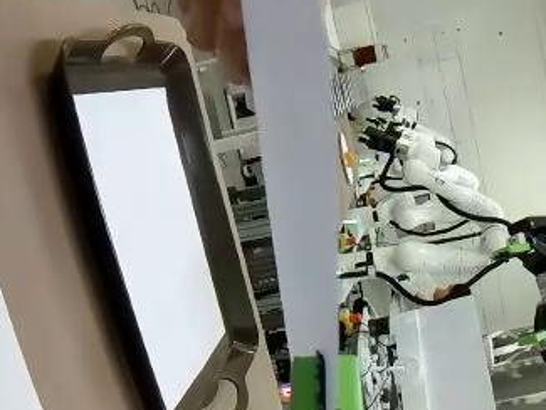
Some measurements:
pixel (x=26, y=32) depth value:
17.0 in
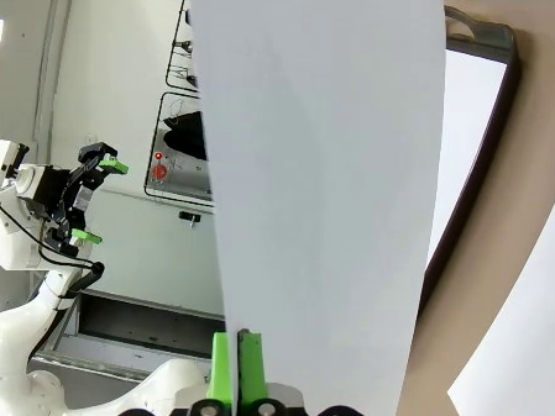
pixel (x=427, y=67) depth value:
5.9 in
